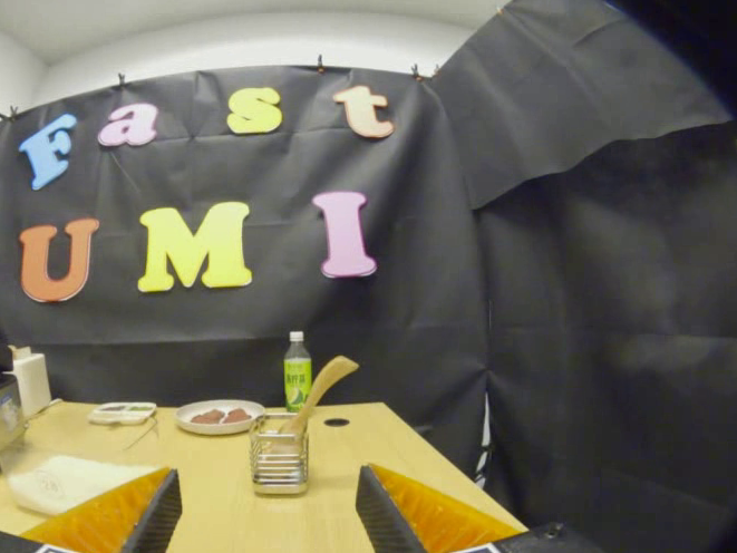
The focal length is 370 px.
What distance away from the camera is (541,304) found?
3.025 ft

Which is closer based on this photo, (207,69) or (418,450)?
(418,450)

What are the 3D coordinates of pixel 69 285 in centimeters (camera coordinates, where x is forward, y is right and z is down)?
(79.8, -88.3, -0.7)

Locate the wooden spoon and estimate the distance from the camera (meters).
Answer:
(323, 382), 0.438 meters

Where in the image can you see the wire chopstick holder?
(280,456)

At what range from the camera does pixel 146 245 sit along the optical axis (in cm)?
92.7

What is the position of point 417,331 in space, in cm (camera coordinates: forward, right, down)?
(108.9, 15.6, 18.6)

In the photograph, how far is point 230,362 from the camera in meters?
0.92

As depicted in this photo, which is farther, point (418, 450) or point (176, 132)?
point (176, 132)

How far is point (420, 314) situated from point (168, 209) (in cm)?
87.0

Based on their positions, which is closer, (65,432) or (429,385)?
(65,432)

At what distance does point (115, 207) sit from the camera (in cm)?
89.8

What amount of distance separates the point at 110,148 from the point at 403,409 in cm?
139.5

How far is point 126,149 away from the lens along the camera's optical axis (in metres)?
0.95

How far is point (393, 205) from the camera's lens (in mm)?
1138

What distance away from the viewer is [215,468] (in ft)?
1.43

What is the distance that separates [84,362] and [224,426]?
0.59 m

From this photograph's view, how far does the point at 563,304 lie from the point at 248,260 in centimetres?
90.1

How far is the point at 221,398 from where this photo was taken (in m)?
0.89
